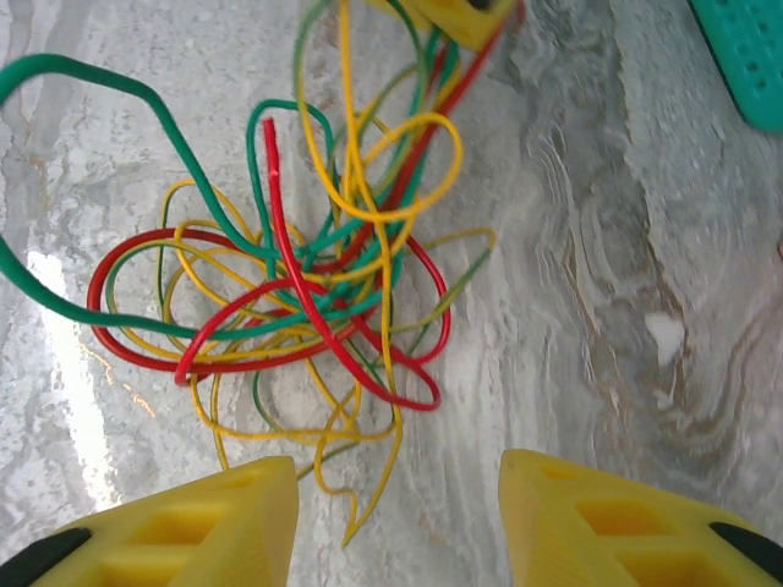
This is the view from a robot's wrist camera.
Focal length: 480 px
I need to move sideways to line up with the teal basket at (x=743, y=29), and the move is 15.1cm to the right.
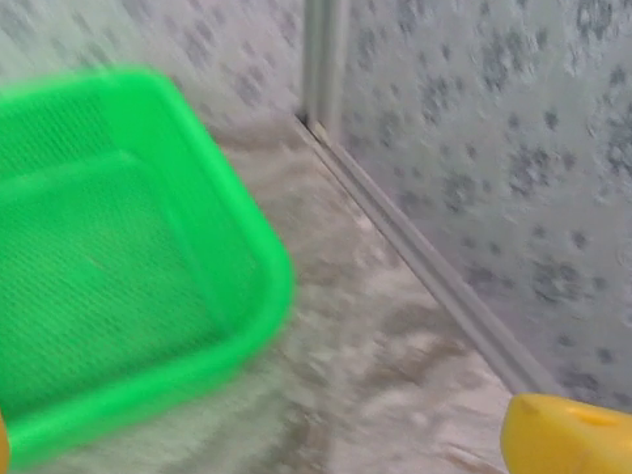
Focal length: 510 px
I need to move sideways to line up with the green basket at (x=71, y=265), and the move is 15.9cm to the left.
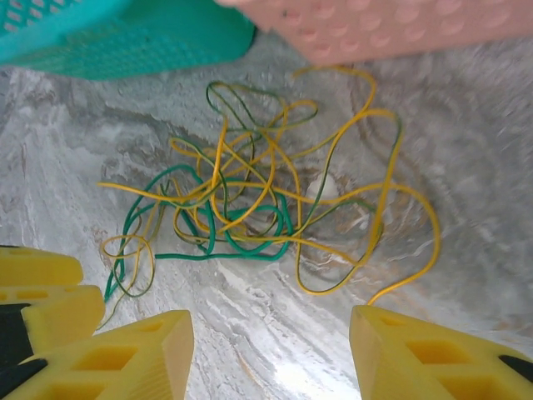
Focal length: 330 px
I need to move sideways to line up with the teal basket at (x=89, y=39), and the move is 8.7cm to the left.
